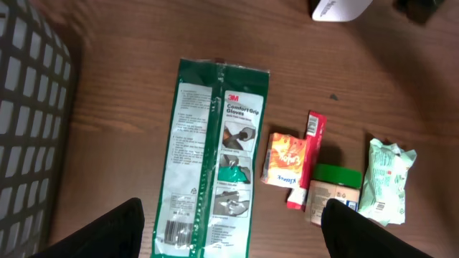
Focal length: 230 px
<question>distance from camera to the jar at (x=337, y=180)? Answer in millimetres.</question>
<answer>Approximately 310 millimeters</answer>
<question>What does the orange box at (x=284, y=161) measure across? Answer in millimetres.</question>
<answer>Approximately 56 millimeters</answer>
